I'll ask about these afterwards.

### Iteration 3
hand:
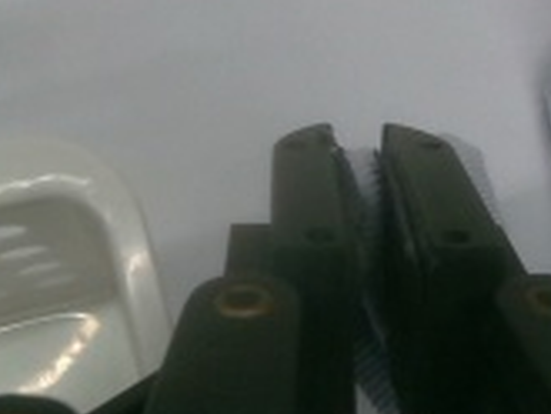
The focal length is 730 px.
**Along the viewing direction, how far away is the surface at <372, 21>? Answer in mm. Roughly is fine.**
215 millimeters


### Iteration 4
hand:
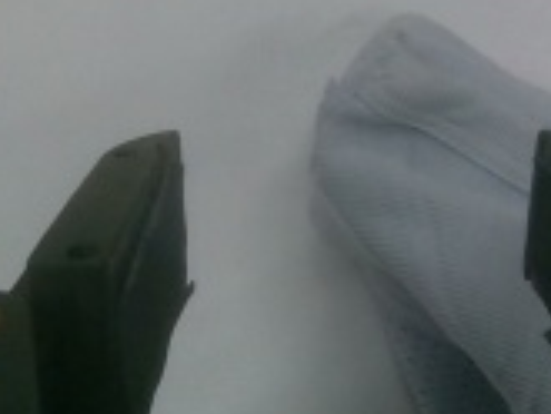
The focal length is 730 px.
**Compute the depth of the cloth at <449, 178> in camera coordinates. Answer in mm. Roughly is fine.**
187 millimeters

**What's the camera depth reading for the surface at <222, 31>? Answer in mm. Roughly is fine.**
205 millimeters

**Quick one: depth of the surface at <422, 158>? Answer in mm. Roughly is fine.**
190 millimeters


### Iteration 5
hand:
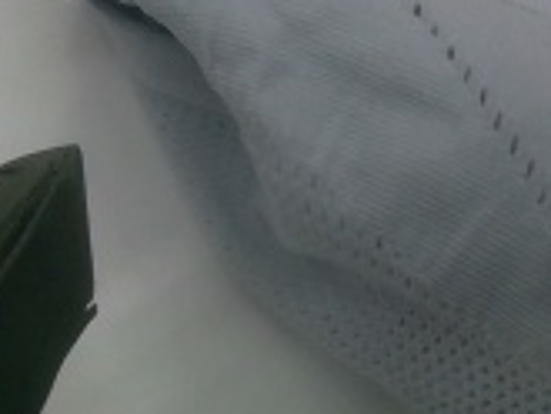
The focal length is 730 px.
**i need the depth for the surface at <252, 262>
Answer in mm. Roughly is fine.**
168 millimeters

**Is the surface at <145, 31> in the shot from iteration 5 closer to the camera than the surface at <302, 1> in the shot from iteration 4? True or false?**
true


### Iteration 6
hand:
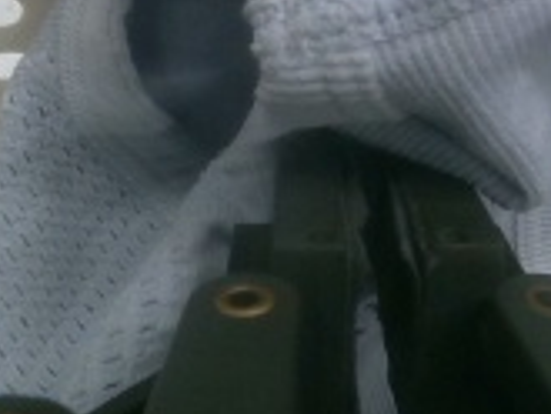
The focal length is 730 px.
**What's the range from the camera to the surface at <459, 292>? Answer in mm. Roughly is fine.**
76 millimeters

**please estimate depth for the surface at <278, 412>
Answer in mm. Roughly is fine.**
58 millimeters

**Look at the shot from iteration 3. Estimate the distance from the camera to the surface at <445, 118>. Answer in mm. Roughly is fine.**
212 millimeters

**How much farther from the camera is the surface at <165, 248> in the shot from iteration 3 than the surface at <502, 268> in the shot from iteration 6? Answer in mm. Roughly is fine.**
119 millimeters

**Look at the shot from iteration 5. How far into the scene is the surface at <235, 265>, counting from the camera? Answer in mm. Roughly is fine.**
172 millimeters

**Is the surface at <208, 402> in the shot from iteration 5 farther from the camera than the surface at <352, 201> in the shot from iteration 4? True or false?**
false

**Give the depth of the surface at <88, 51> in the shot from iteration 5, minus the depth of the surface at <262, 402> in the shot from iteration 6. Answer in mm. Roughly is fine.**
123 millimeters

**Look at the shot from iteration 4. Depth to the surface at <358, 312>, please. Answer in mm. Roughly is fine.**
189 millimeters

